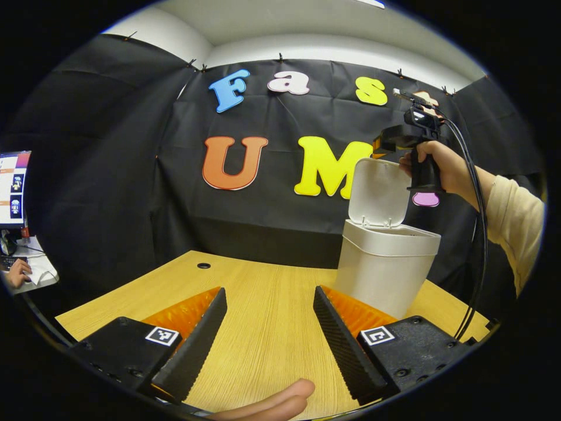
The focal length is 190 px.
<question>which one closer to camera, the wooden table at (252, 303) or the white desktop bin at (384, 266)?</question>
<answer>the white desktop bin</answer>
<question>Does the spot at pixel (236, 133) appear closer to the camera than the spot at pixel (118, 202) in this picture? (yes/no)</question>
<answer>no</answer>
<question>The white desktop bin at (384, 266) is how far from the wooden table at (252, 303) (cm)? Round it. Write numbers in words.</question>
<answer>thirty-three centimetres</answer>
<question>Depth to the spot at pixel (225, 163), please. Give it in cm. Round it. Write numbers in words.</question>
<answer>seventy-five centimetres</answer>
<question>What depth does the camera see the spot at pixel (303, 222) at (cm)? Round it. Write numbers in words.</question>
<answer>seventy centimetres</answer>
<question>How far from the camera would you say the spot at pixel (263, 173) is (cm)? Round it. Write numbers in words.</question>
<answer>seventy-four centimetres</answer>
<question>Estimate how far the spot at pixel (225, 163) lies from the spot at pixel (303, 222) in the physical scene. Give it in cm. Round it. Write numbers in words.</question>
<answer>forty-three centimetres</answer>
